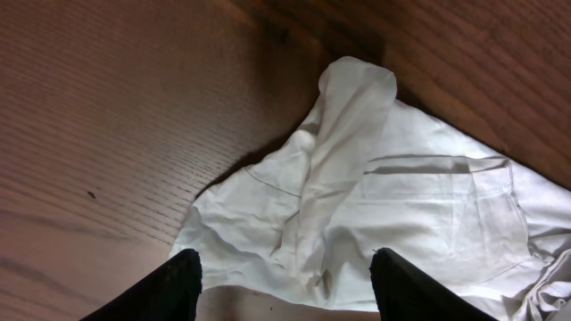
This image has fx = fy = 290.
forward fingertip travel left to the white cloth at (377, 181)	4.5 inches
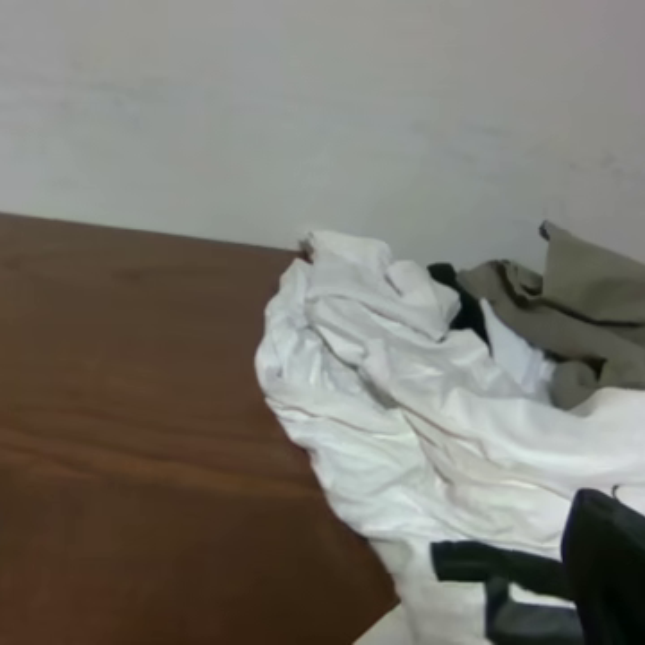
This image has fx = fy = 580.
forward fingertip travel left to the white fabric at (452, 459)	7.4 inches
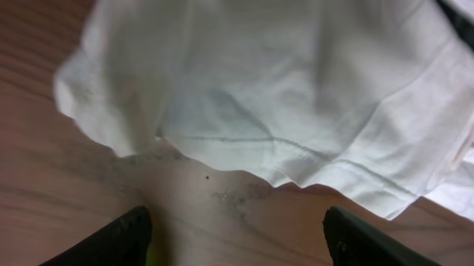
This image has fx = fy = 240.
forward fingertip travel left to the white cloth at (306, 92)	2.3 inches
